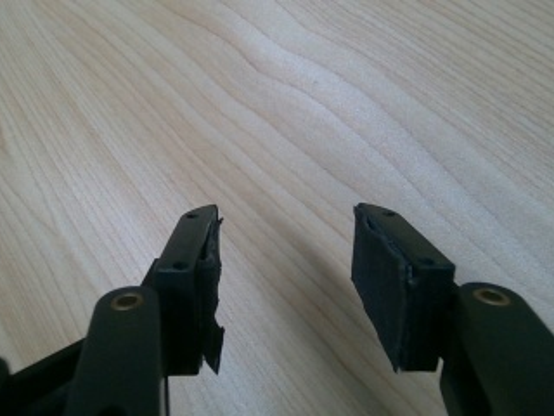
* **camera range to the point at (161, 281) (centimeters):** 6.9
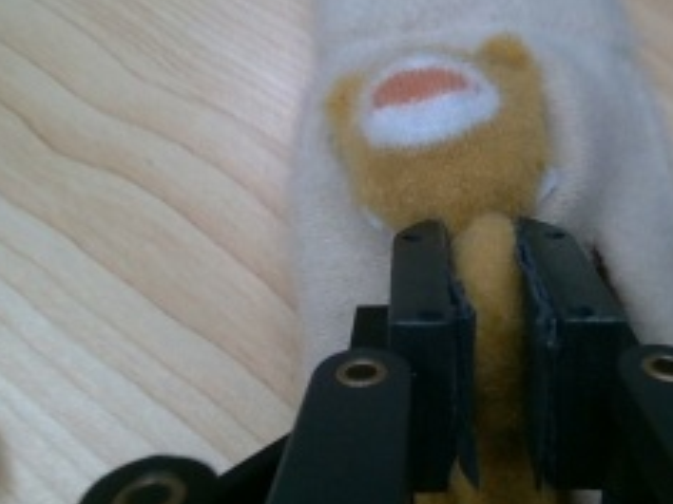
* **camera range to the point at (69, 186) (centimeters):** 15.6
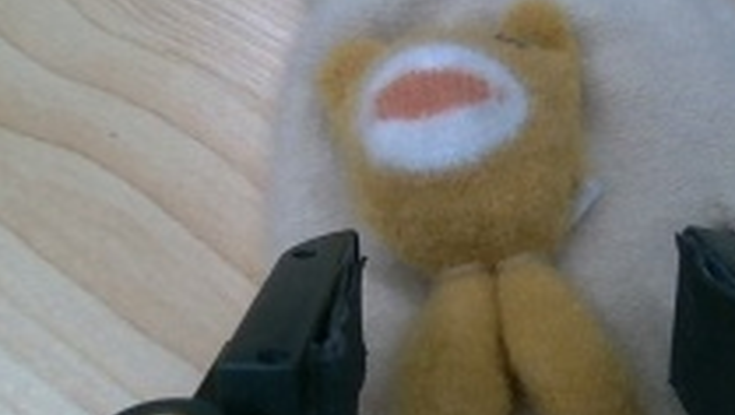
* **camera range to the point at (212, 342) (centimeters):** 13.1
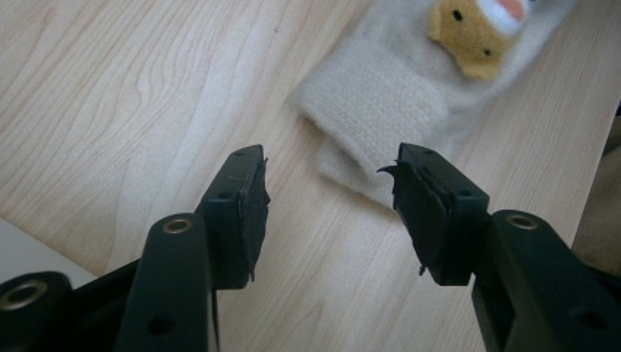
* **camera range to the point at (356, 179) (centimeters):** 17.3
